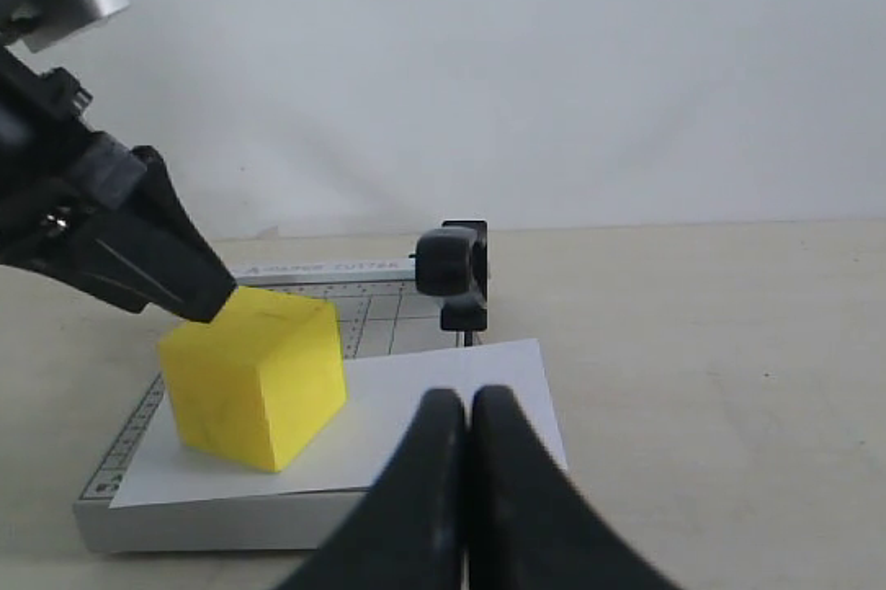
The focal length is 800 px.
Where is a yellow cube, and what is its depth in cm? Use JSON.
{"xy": [257, 375], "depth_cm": 36.1}
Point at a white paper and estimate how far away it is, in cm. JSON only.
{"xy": [393, 411], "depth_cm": 42.0}
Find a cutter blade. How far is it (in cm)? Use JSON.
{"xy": [451, 275], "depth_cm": 25.4}
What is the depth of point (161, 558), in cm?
39.1
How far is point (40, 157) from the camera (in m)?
0.276
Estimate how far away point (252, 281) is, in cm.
55.3
